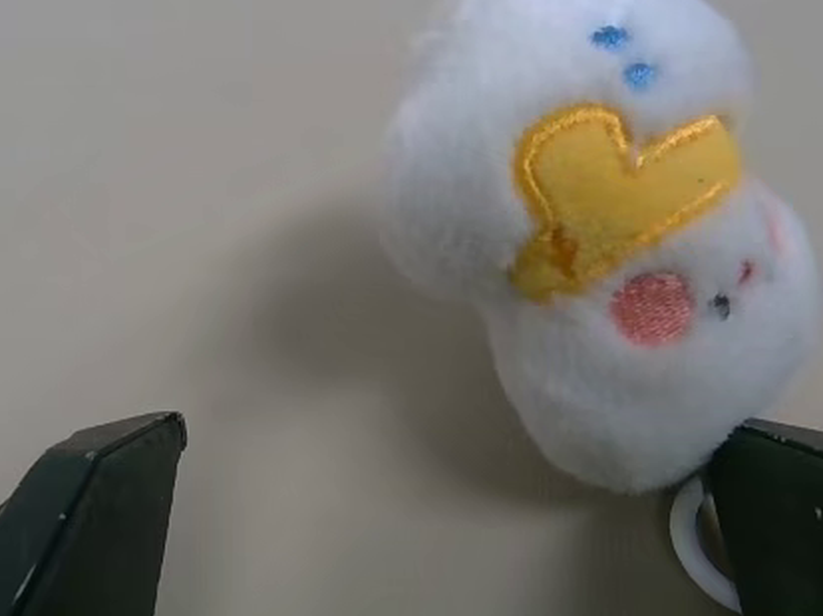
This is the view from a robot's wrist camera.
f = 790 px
The span of the plush toy from edge to edge is 4 centimetres.
Tip to tip, the plush toy measures about 6 centimetres.
